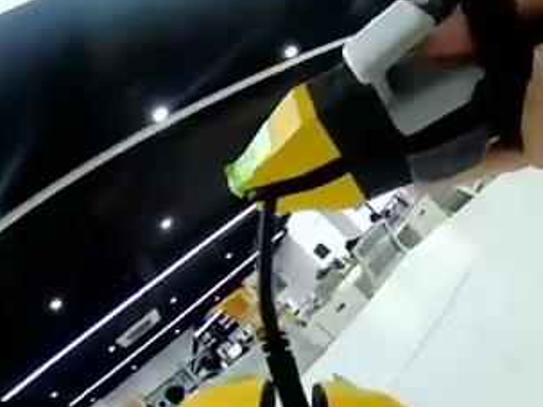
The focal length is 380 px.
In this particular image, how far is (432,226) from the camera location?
9.964 ft

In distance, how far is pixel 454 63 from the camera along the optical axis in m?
0.12

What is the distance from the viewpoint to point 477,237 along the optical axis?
655 mm

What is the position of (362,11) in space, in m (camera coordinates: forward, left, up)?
(4.182, -1.123, 2.383)

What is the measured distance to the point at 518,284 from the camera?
355mm

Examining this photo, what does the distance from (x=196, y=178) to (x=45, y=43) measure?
2.58 meters

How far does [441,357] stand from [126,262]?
14.686 ft

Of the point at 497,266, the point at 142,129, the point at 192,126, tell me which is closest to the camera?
the point at 497,266

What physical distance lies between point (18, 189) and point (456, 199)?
384.3cm

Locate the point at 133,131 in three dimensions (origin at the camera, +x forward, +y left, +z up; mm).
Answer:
(3046, 1181, 607)

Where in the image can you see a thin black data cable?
[267, 294]

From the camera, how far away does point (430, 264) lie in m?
0.83

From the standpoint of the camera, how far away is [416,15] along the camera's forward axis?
10.9 centimetres

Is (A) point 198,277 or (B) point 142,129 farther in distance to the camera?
(A) point 198,277

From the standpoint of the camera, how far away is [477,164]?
0.443ft

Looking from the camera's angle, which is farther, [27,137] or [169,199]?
[169,199]

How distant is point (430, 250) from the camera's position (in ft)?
3.17

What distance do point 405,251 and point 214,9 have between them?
246.1 cm
